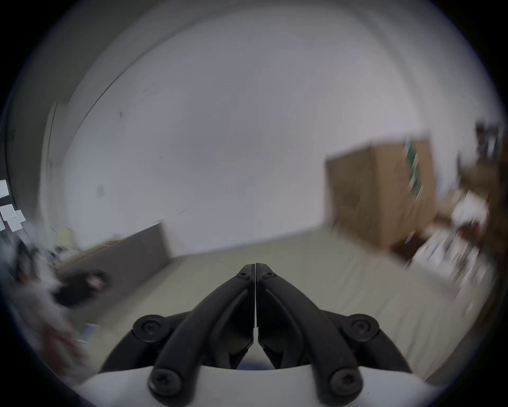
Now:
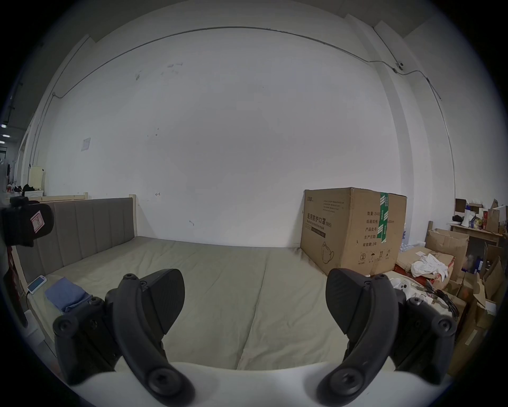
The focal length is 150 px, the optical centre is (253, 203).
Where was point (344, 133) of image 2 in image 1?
[343, 89]
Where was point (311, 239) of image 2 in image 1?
[345, 211]
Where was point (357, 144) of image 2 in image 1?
[360, 97]
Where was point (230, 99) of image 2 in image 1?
[216, 97]
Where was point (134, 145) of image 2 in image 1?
[144, 175]
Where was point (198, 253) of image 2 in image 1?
[237, 256]
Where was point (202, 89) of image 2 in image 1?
[185, 98]
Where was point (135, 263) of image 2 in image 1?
[182, 282]
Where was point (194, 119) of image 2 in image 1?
[189, 130]
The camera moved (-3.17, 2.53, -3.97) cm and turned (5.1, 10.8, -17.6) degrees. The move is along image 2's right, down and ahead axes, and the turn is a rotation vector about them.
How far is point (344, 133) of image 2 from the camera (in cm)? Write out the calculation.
Same point in image 1: (343, 89)
Lens distortion: too large to triangulate
Depth by eye ≈ 120.8 cm
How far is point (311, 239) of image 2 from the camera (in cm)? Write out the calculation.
Same point in image 1: (345, 211)
Lens distortion: too large to triangulate
Depth by eye ≈ 103.5 cm
